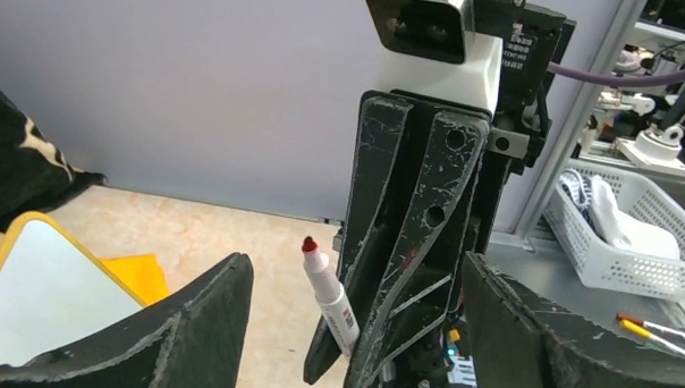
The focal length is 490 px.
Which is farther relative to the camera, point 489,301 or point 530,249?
point 530,249

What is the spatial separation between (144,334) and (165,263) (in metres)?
0.642

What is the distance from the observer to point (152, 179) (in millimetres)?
886

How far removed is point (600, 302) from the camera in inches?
31.70

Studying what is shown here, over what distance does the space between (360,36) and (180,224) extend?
39.9 centimetres

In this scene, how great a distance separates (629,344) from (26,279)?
0.346 metres

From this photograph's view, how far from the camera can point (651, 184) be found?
1.029 metres

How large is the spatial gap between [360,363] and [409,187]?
77 millimetres

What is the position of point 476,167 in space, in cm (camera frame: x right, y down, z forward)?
(5.6, -1.1, 20.4)

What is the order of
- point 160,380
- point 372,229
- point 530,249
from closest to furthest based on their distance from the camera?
1. point 160,380
2. point 372,229
3. point 530,249

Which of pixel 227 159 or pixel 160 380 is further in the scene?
pixel 227 159

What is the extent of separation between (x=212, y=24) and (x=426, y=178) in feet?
2.096

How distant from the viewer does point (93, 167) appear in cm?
87.3

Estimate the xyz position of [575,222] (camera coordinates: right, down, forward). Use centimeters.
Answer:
(40.6, 5.0, 83.9)

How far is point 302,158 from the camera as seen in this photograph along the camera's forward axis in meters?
0.858

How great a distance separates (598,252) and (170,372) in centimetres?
83.8

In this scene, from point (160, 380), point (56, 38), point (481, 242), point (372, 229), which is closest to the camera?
point (160, 380)

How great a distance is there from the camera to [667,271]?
2.578ft

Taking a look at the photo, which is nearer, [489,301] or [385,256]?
[489,301]

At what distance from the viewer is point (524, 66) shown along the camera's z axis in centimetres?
26.0

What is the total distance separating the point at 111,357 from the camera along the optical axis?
71mm

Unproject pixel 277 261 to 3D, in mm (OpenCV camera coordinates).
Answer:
(-97, 101, 736)

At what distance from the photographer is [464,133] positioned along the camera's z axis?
0.643 feet
